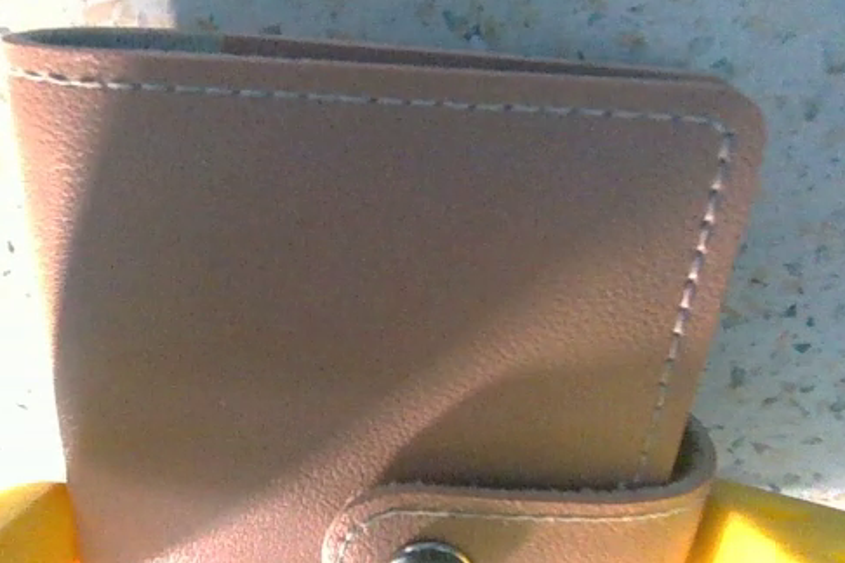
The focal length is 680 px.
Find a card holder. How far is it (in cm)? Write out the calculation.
Position in the image: (376, 292)
Opposite edges: (53, 351), (706, 351)
Size in the image = 706 − 53 = 653 px
Actual size ≈ 6.8 cm
Distance = focal length × actual size ÷ size in the image = 680 × 6.8 ÷ 653 = 7.1 cm
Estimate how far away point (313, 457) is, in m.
0.075
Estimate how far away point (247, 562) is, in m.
0.083
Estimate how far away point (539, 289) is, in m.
0.066
